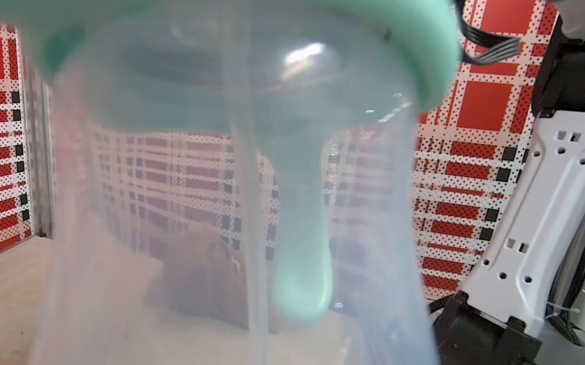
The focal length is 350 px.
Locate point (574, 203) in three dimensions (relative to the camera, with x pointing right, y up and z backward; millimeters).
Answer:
(234, -18, -345)

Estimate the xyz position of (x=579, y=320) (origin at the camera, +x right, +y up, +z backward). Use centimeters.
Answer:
(50.3, -23.5, -72.2)

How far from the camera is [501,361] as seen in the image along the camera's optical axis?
329 mm

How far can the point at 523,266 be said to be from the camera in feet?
1.132

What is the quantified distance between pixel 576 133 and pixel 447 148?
302 millimetres

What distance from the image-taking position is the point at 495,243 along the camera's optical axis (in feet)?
1.177

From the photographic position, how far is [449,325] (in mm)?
354

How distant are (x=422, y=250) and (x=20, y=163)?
83.0 cm

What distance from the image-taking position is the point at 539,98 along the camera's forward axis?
376 mm

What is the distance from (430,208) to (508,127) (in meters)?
0.169

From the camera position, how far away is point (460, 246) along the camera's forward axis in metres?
0.694

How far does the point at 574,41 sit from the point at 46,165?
2.824ft

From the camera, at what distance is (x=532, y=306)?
1.117 ft

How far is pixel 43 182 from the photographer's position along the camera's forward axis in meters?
0.705

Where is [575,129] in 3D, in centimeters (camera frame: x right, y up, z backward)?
(23.9, 4.2, -35.4)

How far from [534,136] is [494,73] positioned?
1.003 ft

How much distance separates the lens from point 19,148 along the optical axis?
0.656m
